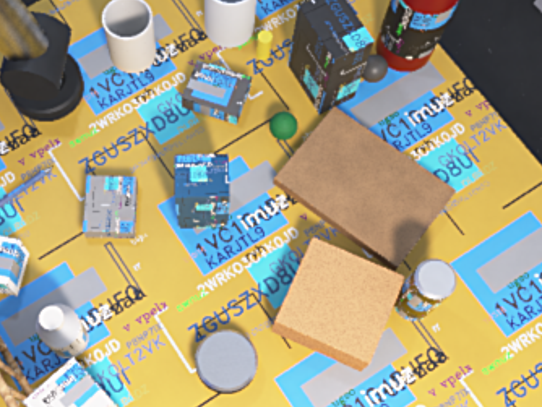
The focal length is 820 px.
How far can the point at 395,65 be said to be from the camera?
1.296m

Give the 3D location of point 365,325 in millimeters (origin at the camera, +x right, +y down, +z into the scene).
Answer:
(124, 161, 1092)

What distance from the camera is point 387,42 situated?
126.6cm

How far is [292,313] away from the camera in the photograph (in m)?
1.091

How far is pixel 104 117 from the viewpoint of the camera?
124.8 centimetres

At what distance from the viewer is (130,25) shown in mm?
1279

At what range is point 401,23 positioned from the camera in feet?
3.948

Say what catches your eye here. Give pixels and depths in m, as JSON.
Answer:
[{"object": "mug", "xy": [129, 23], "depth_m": 1.274}, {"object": "can", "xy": [425, 289], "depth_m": 1.047}, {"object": "box", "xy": [364, 187], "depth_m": 1.211}]

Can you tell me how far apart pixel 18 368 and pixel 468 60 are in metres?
1.363

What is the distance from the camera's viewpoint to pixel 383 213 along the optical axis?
3.932 feet

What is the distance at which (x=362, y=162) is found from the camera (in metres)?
1.224

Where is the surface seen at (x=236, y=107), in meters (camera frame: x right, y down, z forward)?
(-0.053, -0.142, 1.236)
